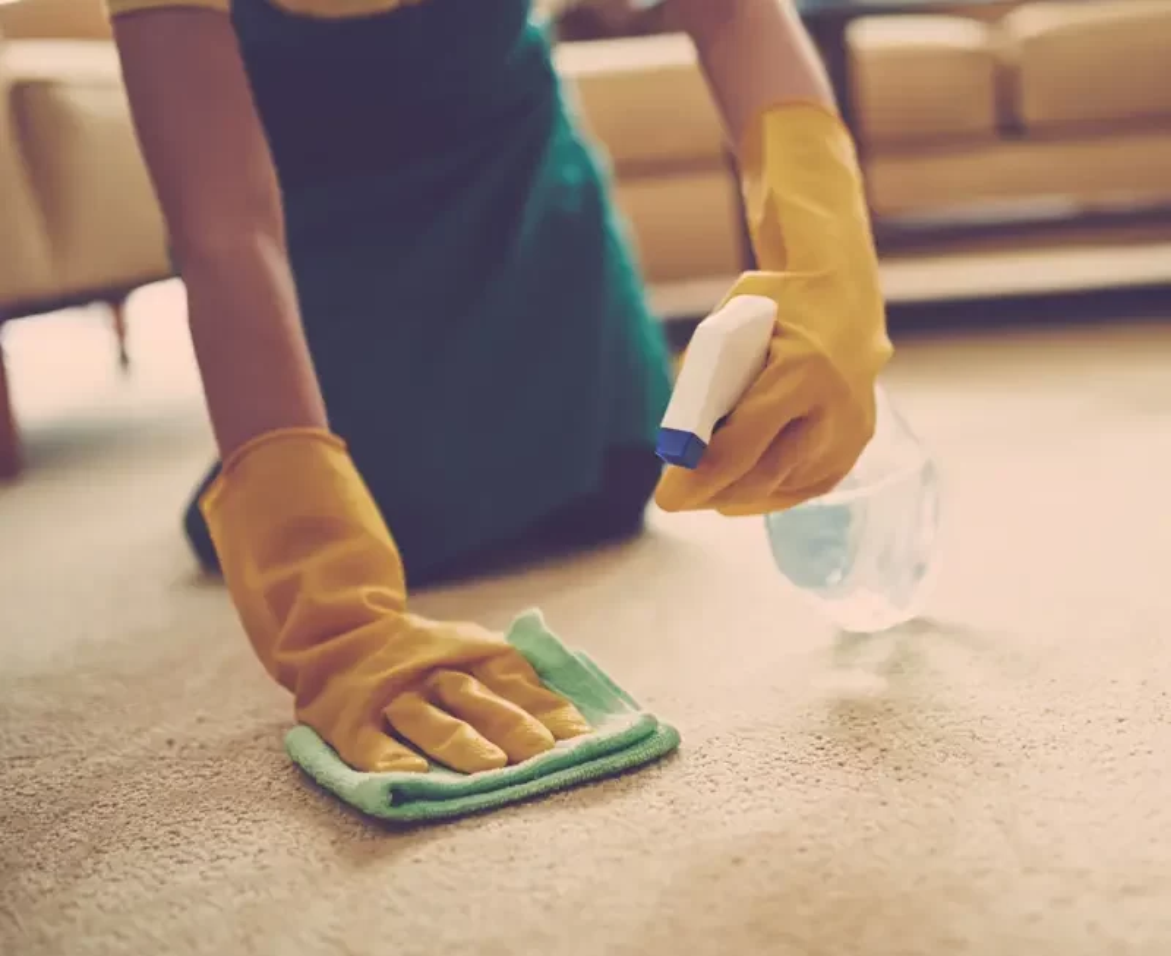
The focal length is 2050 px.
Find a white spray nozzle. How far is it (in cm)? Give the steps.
Pixel: (715, 375)
Edge pixels: (668, 463), (760, 296)
Span in pixels = sqrt((760 - 668)^2 + (463 - 296)^2) = 191 px
True span: about 9.2 cm
Distance from the camera = focal length * true span / span in pixels = 2050 * 9.2 / 191 = 98.7 cm
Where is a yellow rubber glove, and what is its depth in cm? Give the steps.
Pixel: (808, 330)
Edge pixels: (773, 508), (826, 110)
Span in pixels = sqrt((826 - 773)^2 + (508 - 110)^2) = 402 px
True span: about 20.5 cm
Distance from the camera = focal length * true span / span in pixels = 2050 * 20.5 / 402 = 104.5 cm
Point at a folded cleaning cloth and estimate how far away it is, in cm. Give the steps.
Pixel: (517, 781)
Edge pixels: (327, 789), (655, 716)
Span in pixels = sqrt((655 - 327)^2 + (789 - 716)^2) = 336 px
True span: about 16.8 cm
Distance from the camera = focal length * true span / span in pixels = 2050 * 16.8 / 336 = 102.5 cm
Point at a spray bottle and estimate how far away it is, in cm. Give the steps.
Pixel: (839, 524)
Edge pixels: (693, 337), (921, 606)
Span in pixels = sqrt((921 - 693)^2 + (606 - 337)^2) = 353 px
True span: about 20.5 cm
Distance from the camera = focal length * true span / span in pixels = 2050 * 20.5 / 353 = 119.1 cm
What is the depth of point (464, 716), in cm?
105.0
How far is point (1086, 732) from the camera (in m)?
1.017
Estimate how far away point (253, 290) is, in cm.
109.3
